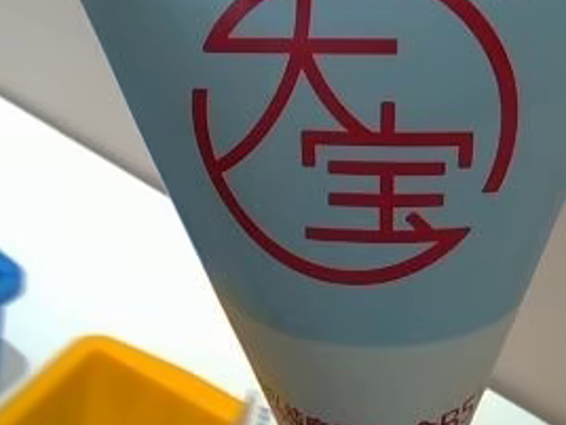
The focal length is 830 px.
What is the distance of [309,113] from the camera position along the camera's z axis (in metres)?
0.083

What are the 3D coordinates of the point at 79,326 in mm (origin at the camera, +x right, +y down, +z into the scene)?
(-117, 66, 483)

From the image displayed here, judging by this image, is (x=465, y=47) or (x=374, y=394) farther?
(x=374, y=394)

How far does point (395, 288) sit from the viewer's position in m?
0.094

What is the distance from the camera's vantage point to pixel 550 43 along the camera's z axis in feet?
0.257

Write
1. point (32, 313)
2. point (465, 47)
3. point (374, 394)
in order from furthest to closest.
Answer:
point (32, 313) → point (374, 394) → point (465, 47)

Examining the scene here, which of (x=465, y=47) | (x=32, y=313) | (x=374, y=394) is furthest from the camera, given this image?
(x=32, y=313)

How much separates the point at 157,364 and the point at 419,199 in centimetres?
31.0

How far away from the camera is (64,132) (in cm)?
63.2

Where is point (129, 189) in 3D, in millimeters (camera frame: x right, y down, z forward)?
(-107, -16, 595)

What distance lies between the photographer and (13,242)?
525mm

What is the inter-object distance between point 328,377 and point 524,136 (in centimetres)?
4.0

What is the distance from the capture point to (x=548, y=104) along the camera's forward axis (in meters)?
0.082

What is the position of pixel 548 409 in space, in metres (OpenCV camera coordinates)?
(0.169, 0.125, 0.514)

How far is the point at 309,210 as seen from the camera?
0.089m

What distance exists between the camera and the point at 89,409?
39.9 cm

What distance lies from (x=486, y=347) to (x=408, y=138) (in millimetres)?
36

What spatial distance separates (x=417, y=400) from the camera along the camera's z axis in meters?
0.106

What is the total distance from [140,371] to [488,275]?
30.2 centimetres

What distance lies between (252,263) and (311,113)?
0.021 m

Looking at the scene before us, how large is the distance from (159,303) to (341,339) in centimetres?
42.3

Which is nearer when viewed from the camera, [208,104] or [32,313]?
[208,104]
